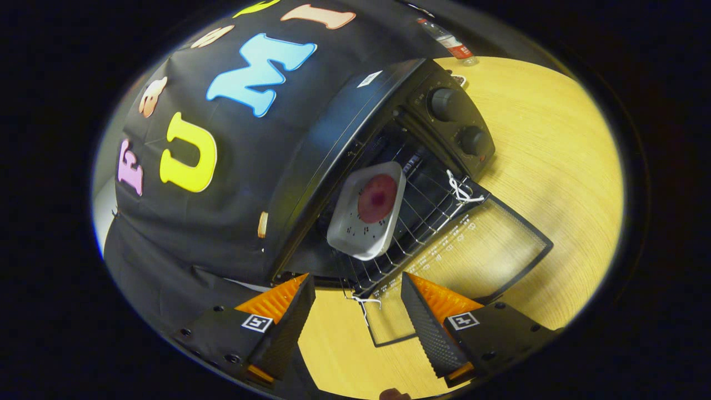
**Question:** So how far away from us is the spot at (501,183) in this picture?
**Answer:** around 18 cm

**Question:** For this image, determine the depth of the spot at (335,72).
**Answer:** around 42 cm

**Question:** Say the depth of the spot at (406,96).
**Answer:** around 11 cm

